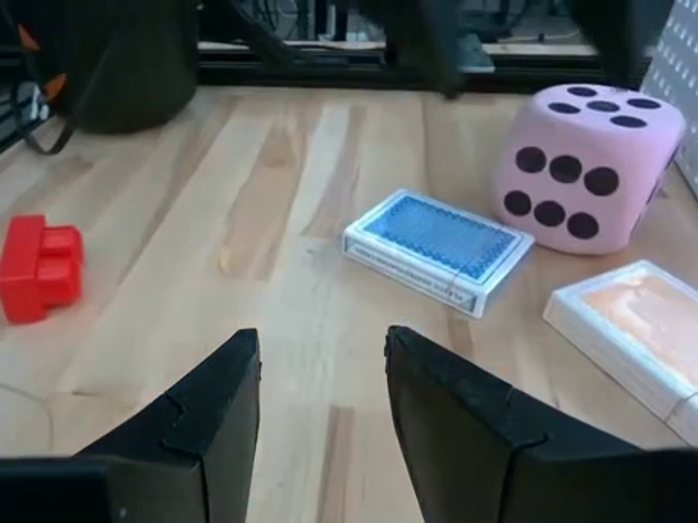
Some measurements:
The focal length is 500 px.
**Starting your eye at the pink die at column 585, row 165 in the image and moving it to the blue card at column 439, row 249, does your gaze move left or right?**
left

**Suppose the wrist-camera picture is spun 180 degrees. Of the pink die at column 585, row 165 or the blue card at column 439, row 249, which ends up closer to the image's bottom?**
the pink die

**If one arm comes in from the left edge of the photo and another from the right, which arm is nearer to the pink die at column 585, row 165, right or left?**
right

